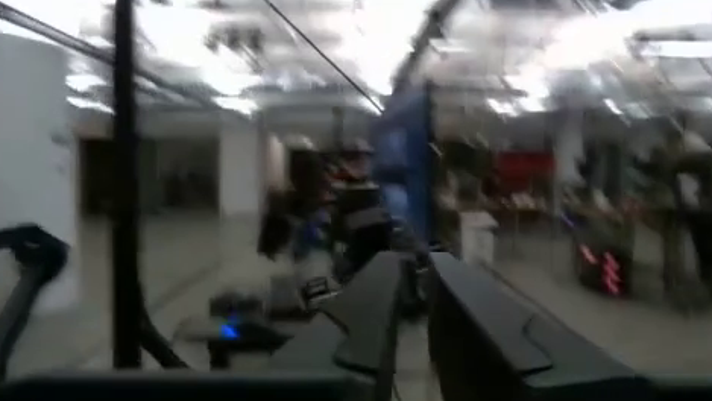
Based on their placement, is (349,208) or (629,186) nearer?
(349,208)

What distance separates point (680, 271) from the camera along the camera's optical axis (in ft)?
15.531

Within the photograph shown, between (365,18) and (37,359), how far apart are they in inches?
140.42

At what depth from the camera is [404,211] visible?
1.350 meters

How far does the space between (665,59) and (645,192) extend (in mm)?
1292

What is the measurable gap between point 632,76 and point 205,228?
449.2cm

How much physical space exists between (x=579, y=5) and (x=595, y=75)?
3.403ft

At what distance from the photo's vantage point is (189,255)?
4584 mm

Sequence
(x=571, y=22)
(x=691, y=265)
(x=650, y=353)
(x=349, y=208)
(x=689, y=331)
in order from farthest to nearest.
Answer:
(x=691, y=265), (x=571, y=22), (x=689, y=331), (x=650, y=353), (x=349, y=208)

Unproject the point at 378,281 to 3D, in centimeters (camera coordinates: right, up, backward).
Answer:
(0.4, -1.4, -8.8)

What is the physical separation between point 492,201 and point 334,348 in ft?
18.409

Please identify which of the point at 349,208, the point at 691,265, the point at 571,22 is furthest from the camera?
the point at 691,265

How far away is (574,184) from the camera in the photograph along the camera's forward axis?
203.53 inches

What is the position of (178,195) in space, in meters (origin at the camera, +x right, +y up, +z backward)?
(-1.767, 0.054, -4.947)

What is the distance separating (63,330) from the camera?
3.636 meters

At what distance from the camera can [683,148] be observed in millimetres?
4637

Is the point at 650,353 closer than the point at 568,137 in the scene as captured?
Yes

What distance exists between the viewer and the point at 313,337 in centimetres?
6.9

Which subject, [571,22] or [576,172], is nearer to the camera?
[571,22]

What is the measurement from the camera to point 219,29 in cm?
461.9

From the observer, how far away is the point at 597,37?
4455 mm

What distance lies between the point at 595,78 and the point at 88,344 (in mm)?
5064

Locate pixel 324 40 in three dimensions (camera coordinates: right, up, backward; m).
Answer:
(-0.300, 1.501, -4.594)
